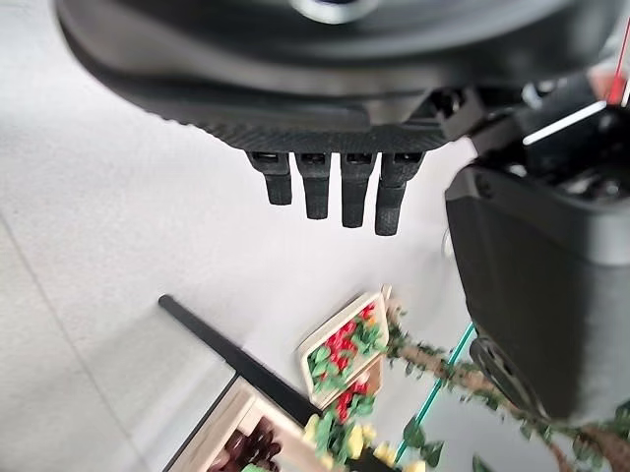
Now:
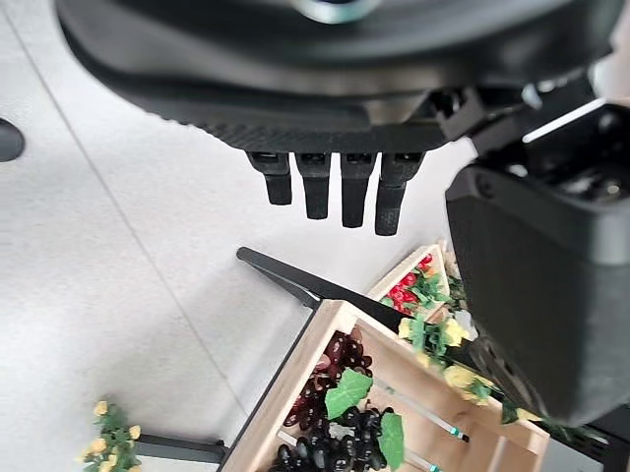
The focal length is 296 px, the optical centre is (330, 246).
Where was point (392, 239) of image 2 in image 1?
[338, 284]
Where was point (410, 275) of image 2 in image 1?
[351, 323]
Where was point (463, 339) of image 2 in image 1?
[364, 450]
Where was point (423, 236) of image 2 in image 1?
[371, 281]
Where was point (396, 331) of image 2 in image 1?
[302, 430]
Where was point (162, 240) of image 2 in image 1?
[69, 286]
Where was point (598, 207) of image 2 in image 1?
on the gripper
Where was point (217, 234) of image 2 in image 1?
[138, 280]
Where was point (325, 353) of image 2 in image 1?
[225, 448]
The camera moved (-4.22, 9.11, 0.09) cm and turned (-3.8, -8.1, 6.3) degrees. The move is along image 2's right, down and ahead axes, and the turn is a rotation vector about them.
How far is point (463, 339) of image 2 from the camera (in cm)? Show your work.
Same point in image 1: (364, 450)
Lens distortion: small
Without the rotation = (364, 450) rotated by (3.8, 8.1, -6.3) degrees = (426, 421)
Shift in y = 421 − 339 = 82 px
Pixels from centre = 421 − 246 = 175 px
Depth = (focal length × move down − pixels from centre × move ahead) / shift = (296 × 9.11 − 175 × 0.09) / 82 = (2696.56 − 15.75) / 82 = 2680.81 / 82 = 32.7 cm
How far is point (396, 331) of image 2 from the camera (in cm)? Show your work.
Same point in image 1: (302, 430)
Lens distortion: small
Without the rotation = (302, 430) rotated by (3.8, 8.1, -6.3) degrees = (363, 404)
Shift in y = 404 − 331 = 73 px
Pixels from centre = 404 − 246 = 158 px
Depth = (focal length × move down − pixels from centre × move ahead) / shift = (296 × 9.11 − 158 × 0.09) / 73 = (2696.56 − 14.22) / 73 = 2682.34 / 73 = 36.7 cm
